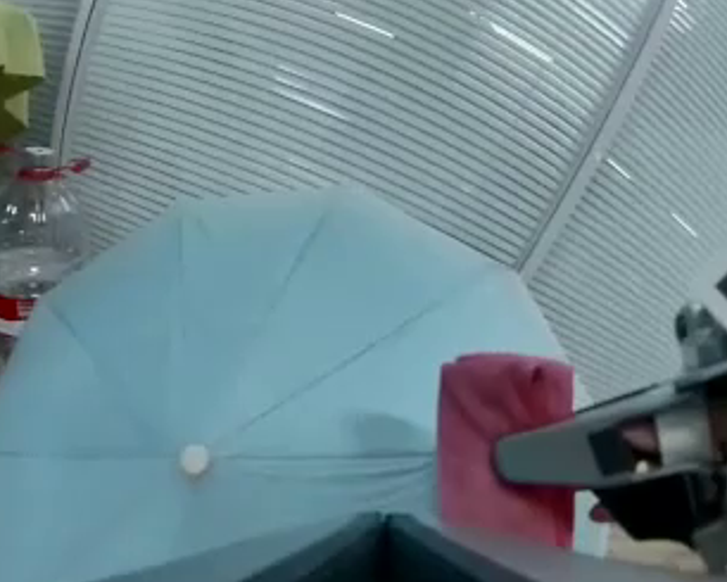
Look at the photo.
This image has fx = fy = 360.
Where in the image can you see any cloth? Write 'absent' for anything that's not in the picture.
[502, 424]
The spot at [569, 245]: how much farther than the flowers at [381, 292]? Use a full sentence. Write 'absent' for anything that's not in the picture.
absent
